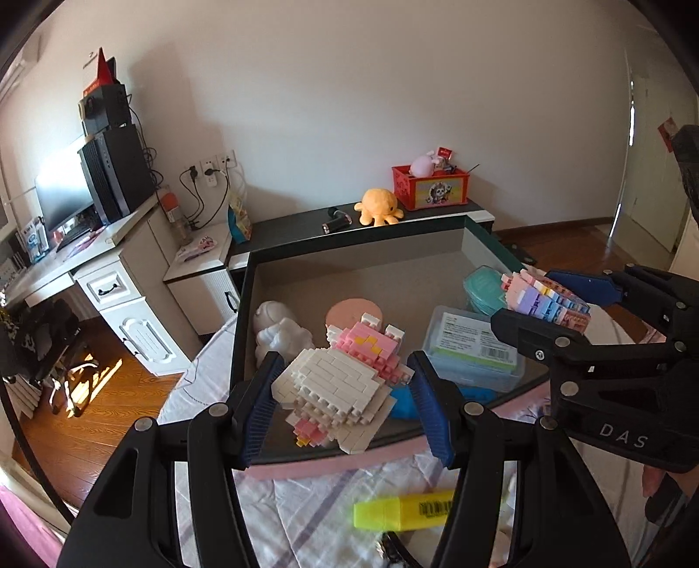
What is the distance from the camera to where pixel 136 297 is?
0.780m

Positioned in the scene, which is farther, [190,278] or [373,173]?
[373,173]

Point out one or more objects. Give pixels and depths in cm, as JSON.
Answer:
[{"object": "bed", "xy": [280, 507], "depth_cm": 14.4}, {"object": "box", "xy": [463, 238], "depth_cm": 33.9}, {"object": "yellow highlighter", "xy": [402, 509], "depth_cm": 12.7}, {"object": "white-pink model", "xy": [341, 380], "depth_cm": 9.1}, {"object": "white figurine", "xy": [280, 332], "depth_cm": 21.3}]

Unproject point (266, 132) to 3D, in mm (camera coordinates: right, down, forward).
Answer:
(-343, -693, 1029)

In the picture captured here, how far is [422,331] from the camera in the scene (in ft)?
0.838

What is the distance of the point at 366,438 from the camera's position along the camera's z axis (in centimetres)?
8.2

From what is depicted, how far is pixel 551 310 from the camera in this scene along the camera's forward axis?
10.1 cm

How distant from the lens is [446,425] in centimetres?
6.7

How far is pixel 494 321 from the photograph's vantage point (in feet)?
0.411

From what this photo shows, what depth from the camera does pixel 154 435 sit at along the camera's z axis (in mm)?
56

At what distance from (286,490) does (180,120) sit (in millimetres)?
1354

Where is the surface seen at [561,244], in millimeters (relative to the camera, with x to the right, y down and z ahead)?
(1689, -328, 1552)

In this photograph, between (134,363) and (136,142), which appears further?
(134,363)

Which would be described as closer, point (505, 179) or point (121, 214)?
point (121, 214)

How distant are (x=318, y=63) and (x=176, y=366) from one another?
1.516 meters

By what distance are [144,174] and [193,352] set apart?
0.849 m

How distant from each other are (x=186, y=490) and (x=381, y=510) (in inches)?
6.20

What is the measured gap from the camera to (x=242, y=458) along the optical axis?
0.199 ft
